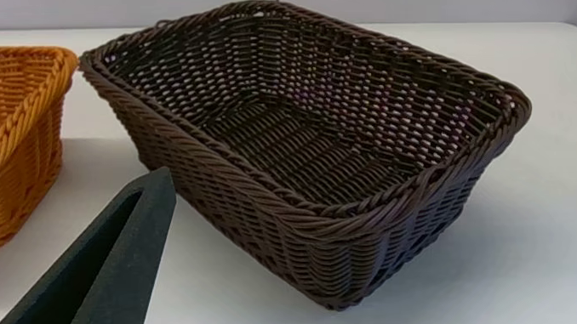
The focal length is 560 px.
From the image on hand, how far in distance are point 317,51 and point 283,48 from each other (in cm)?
4.3

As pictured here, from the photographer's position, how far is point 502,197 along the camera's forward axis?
0.491 metres

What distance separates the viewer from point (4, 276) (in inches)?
16.59

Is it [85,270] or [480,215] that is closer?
[85,270]

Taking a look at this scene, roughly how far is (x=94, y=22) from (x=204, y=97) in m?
0.334

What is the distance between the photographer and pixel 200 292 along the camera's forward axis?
0.407 metres

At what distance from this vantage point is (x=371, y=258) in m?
0.350

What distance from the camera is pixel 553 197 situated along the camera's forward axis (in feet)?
1.611

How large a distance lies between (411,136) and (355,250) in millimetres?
187

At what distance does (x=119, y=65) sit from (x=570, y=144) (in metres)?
0.450

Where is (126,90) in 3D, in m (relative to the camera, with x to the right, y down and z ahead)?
(-0.124, -0.054, 0.426)

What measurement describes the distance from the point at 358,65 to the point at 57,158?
11.69 inches

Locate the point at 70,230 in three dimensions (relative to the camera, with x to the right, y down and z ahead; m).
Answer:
(-0.189, 0.059, 0.467)

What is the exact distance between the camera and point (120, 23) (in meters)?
0.805

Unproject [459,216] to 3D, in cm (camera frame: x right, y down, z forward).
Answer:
(14.6, 4.6, 46.5)

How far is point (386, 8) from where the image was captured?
30.54 inches

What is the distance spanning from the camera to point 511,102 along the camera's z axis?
0.407 m

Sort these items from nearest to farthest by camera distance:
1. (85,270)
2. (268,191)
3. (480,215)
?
(85,270) < (268,191) < (480,215)

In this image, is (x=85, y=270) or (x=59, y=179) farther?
(x=59, y=179)

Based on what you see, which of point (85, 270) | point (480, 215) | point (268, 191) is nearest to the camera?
point (85, 270)

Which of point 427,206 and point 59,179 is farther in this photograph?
point 59,179

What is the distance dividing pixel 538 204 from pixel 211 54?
344 mm

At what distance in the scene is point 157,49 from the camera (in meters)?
0.521
